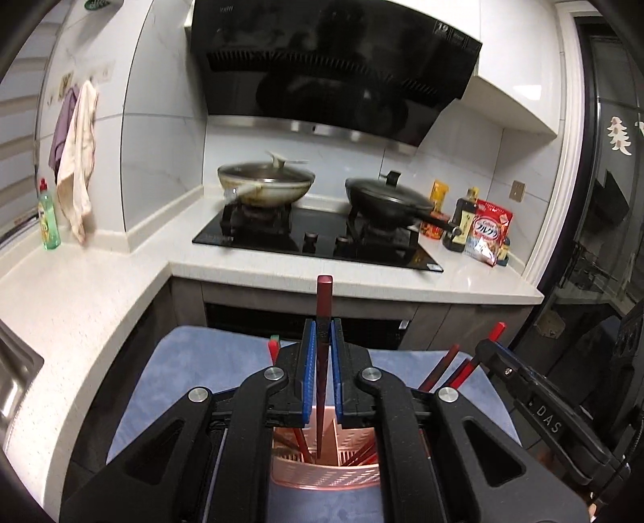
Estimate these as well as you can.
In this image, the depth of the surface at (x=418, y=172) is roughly 1043 millimeters.
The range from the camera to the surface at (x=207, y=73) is 620 millimeters.
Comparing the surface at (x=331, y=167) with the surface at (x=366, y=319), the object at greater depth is the surface at (x=331, y=167).
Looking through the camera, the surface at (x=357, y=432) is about 237 millimeters away.
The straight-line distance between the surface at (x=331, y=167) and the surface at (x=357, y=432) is 982 millimeters.
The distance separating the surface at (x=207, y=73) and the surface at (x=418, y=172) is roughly 992 millimeters.
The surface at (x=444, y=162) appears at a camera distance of 1022 millimeters.
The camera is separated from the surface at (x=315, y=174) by 1021 millimeters.
